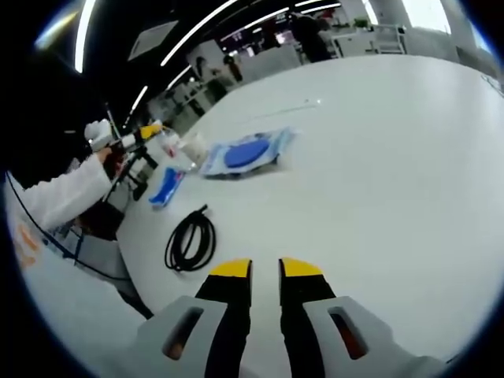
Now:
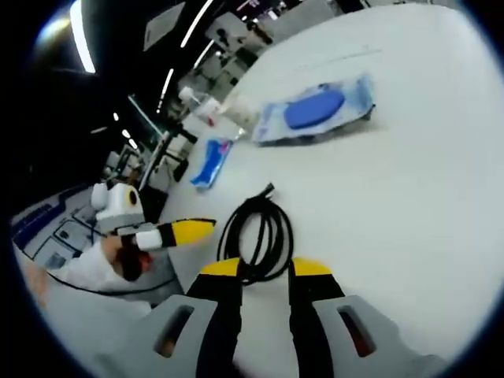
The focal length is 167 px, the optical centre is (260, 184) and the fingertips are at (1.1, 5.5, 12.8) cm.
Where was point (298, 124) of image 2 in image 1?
[232, 163]
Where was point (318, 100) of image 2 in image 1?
[250, 146]
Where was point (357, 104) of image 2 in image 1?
[272, 152]
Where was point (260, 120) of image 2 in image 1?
[208, 157]
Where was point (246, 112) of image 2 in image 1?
[199, 149]
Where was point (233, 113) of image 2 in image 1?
[189, 149]
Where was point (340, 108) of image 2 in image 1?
[262, 154]
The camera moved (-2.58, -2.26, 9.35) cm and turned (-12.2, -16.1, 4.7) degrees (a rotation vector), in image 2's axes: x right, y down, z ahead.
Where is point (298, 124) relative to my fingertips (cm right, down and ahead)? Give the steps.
Same point in image 1: (232, 163)
Lens distortion: too large to triangulate
Estimated depth: about 22.7 cm
Right of the camera: about 5.6 cm
Down from the camera: about -8.8 cm
From the fingertips = (right, down, depth) - fingertips = (5.6, -8.8, 22.7) - (1.1, 5.5, 12.8) = (4.5, -14.3, 9.9) cm
Between the fingers? no
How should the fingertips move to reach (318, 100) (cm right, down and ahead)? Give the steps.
Same point in image 1: (250, 146)
Lens distortion: too large to triangulate
Estimated depth: about 22.1 cm
Right of the camera: about 8.9 cm
Down from the camera: about -12.9 cm
From the fingertips = (right, down, depth) - fingertips = (8.9, -12.9, 22.1) - (1.1, 5.5, 12.8) = (7.8, -18.4, 9.3) cm
Between the fingers? no
